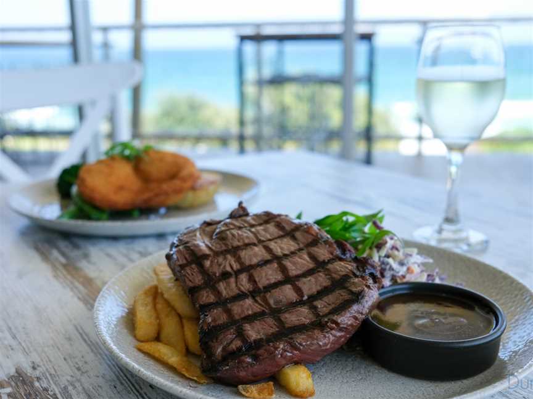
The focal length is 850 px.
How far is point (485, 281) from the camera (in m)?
0.643
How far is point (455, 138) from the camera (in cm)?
75.6
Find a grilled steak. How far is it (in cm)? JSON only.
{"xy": [270, 292], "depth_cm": 54.1}
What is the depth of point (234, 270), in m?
0.558
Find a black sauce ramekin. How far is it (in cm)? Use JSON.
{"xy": [433, 350], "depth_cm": 51.6}
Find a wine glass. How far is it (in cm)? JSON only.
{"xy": [458, 109], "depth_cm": 73.6}
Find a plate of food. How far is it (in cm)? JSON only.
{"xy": [132, 194], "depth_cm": 83.6}
